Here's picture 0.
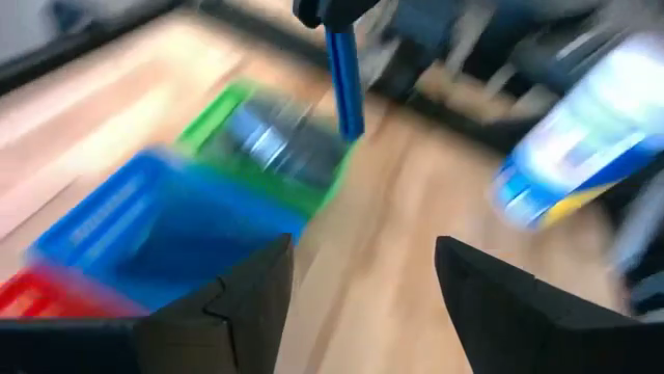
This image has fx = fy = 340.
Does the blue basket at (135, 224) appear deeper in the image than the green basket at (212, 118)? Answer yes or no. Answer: No.
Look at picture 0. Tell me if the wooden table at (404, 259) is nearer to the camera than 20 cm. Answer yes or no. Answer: No.
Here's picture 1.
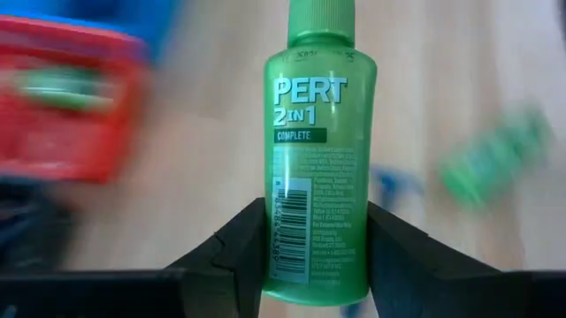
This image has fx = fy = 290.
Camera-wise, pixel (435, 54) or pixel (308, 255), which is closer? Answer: Pixel (308, 255).
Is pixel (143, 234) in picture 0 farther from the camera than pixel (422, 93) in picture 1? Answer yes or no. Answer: Yes.
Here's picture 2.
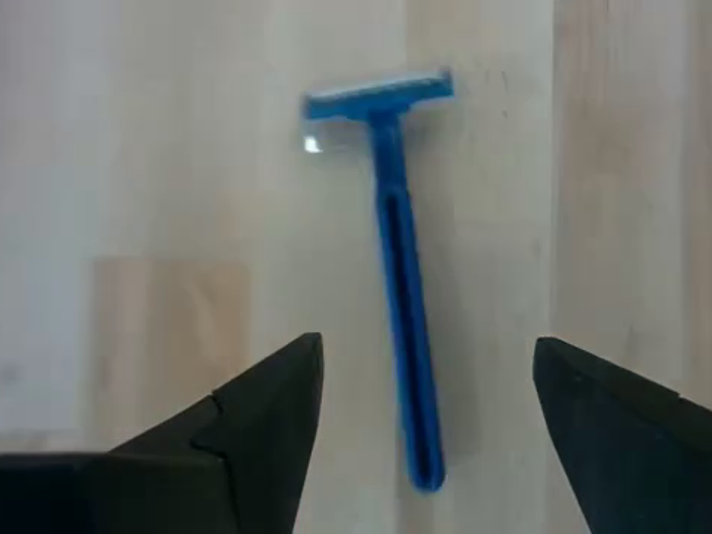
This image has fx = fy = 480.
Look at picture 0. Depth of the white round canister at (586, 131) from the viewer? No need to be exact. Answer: 35 cm.
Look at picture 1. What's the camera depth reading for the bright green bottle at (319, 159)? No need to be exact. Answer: 8 cm.
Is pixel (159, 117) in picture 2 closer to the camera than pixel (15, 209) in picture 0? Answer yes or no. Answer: Yes.
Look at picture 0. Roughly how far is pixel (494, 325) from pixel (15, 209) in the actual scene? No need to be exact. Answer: 38 cm.
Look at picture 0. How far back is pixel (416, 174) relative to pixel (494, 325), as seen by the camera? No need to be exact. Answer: 40 cm.
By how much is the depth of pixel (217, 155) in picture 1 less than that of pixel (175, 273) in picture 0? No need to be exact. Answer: 5 cm.
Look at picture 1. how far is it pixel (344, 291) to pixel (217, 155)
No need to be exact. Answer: 17 cm.
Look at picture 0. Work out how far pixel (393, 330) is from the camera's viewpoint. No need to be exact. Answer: 32 cm.
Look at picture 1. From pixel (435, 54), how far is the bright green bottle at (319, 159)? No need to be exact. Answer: 25 cm.
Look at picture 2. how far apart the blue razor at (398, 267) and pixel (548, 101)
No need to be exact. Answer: 7 cm.
